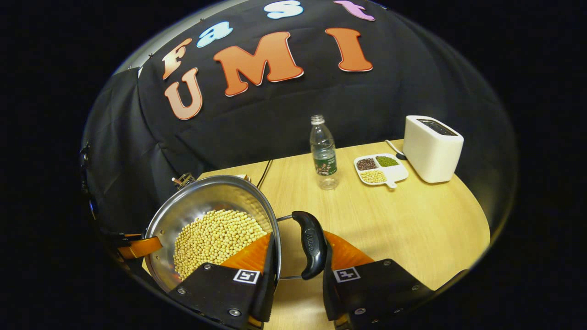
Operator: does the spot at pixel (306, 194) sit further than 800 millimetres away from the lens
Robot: nope
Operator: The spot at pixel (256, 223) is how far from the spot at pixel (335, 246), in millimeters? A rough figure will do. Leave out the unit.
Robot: 136
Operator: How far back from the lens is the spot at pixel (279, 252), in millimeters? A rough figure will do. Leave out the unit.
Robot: 99
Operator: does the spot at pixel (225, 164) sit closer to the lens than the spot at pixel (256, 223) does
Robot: nope
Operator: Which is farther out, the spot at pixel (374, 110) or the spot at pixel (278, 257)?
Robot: spot at pixel (374, 110)
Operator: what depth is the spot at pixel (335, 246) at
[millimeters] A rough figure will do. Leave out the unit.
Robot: 99
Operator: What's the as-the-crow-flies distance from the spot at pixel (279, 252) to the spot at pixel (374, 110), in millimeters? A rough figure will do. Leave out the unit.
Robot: 729
